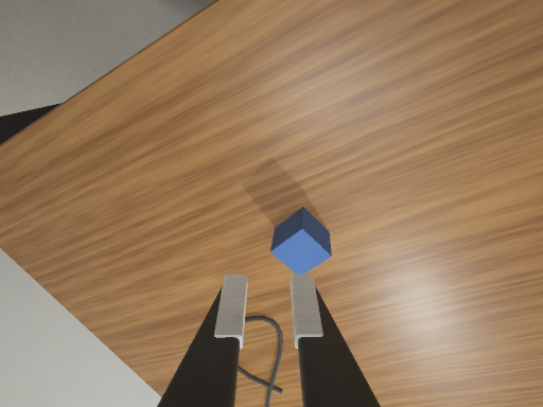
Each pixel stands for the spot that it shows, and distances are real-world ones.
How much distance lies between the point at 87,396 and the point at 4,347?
170mm

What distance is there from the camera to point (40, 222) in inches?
11.64

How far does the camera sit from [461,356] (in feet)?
1.04

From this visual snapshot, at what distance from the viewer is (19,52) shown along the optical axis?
103.9 cm

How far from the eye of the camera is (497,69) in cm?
18.3

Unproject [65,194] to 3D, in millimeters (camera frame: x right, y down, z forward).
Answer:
(-201, -9, 274)

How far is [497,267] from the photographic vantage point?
25.5cm

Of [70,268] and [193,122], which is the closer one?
[193,122]

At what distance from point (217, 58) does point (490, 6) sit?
17.2 centimetres

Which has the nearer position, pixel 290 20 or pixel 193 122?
pixel 290 20

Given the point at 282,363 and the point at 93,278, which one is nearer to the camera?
the point at 93,278

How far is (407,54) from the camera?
185 mm

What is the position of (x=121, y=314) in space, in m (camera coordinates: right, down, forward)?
(-0.189, 0.139, 0.354)

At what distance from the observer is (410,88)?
7.65 inches

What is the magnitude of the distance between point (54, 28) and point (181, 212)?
3.813 ft

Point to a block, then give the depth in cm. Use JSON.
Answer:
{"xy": [301, 242], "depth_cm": 22.4}

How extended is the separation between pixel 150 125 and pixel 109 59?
1025 mm

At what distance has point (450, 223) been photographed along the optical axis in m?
0.24
